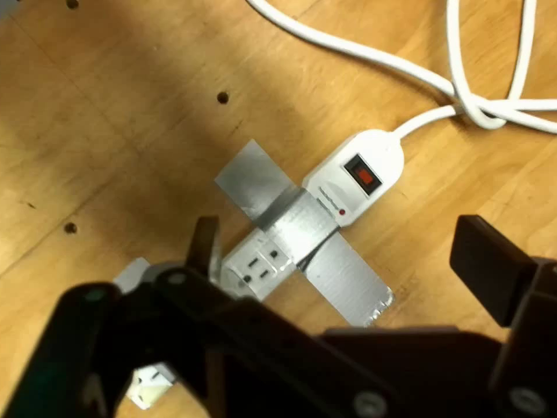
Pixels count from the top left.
Is the spot at (111, 35) in excess of 0.6 m from the lens?
Answer:
no
What distance separates the spot at (227, 80) from the camera? No need to be exact.
Answer:
The range from the camera to the spot at (227, 80) is 0.35 m.
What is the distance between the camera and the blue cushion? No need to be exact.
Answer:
This image doesn't seem to have a blue cushion in it.
